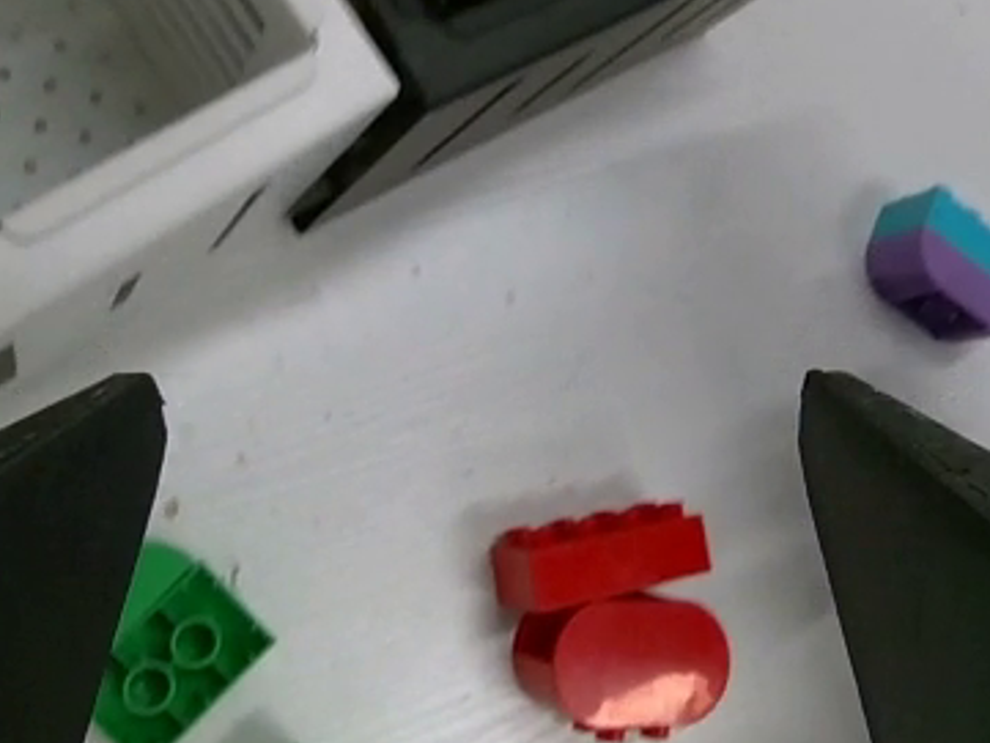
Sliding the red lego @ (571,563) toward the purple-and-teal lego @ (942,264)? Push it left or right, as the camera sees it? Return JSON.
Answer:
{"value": "right"}
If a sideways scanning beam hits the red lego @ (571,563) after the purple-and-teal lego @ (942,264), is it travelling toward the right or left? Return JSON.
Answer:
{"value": "left"}
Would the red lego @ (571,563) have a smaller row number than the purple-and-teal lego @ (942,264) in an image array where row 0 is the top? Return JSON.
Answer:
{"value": "no"}
